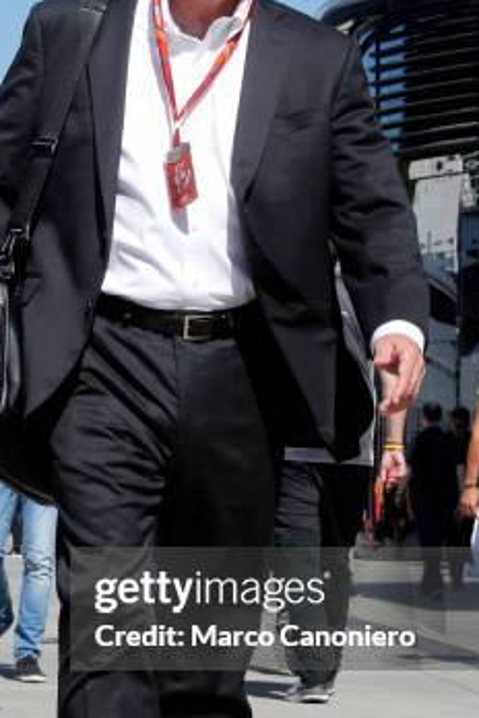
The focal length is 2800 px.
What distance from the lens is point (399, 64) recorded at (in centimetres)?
5374

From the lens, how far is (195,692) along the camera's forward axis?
4.98m

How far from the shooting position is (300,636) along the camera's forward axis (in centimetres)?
568

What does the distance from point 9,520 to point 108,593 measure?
730cm

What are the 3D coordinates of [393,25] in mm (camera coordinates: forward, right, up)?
(54598, 2988, 6480)

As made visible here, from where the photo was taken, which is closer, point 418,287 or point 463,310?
point 418,287

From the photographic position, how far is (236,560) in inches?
197

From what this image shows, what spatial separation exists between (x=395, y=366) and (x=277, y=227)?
32cm

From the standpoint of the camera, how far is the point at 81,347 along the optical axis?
4847mm

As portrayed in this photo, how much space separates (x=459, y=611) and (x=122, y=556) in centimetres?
1489

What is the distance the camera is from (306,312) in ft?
16.2

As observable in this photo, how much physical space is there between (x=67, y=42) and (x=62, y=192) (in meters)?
0.27

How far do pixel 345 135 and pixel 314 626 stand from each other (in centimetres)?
587

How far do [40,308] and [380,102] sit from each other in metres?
49.0

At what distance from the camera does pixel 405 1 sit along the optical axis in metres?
53.7

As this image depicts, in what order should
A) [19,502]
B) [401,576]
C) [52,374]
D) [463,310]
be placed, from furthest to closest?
[463,310], [401,576], [19,502], [52,374]

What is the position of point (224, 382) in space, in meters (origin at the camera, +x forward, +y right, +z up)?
(4.93, -0.03, -0.04)

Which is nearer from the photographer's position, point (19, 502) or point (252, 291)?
point (252, 291)

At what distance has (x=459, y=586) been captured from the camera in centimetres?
2352

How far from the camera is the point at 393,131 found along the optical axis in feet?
179

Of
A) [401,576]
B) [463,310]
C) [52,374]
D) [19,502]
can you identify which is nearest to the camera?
[52,374]

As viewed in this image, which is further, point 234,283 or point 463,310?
point 463,310

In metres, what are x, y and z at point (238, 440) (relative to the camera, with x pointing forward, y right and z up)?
(4.95, 0.00, -0.14)
